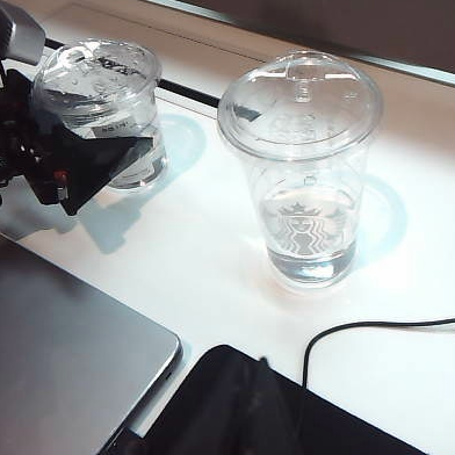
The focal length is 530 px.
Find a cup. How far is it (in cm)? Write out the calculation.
Position in the image: (96, 80)
Opposite edges: (68, 45), (166, 160)
Size in the image = √((166 - 68)² + (160 - 45)²) = 151 px
Real size ≈ 12.4 cm
Depth = focal length × real size / size in the image = 530 × 12.4 / 151 = 43.5 cm
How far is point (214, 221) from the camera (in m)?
0.435
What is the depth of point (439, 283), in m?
0.379
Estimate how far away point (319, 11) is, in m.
0.556
